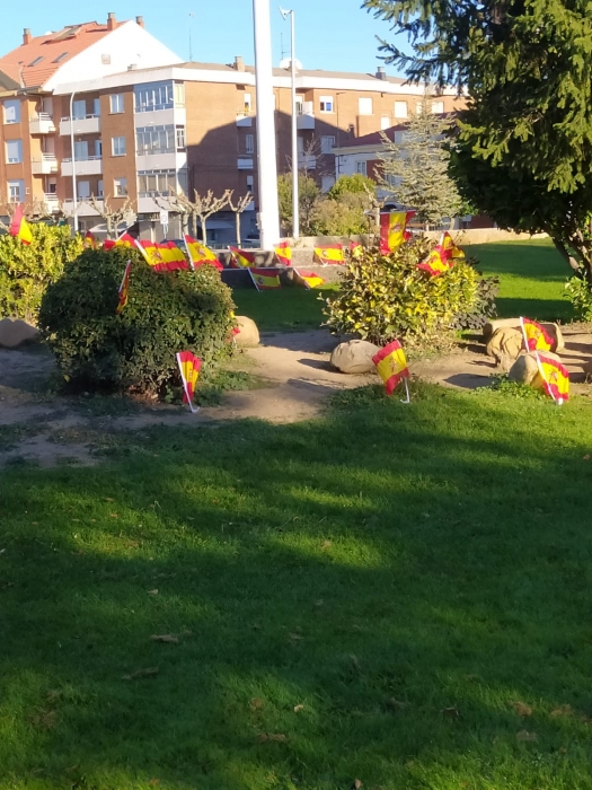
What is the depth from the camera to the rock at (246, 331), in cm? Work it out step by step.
Edges: (245, 316), (245, 347)
Physical size across the view ~ 36.7 cm
Size in pixels = 347 - 316 = 31 px
Focal length ~ 1060 px
Distance = focal length * physical size / size in pixels = 1060 * 36.7 / 31 = 1254.9 cm
